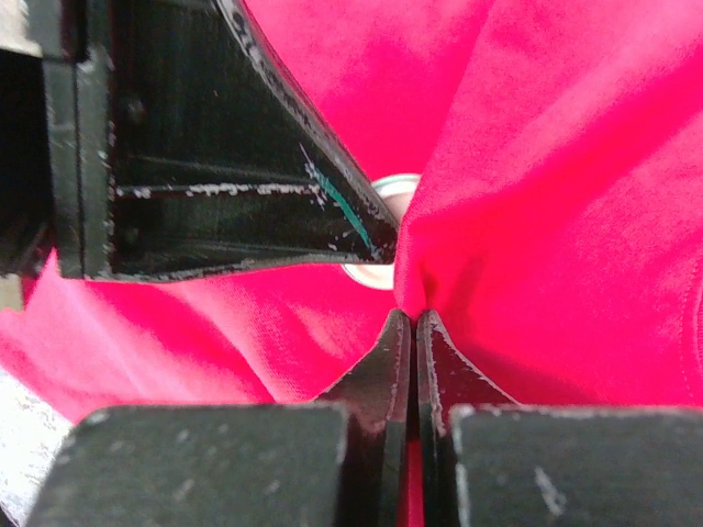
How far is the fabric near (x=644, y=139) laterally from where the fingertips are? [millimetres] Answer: Right 75 mm
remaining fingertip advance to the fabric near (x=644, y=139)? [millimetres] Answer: 49 mm
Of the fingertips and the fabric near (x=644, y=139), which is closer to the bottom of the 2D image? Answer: The fingertips
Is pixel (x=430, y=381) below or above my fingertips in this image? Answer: Below
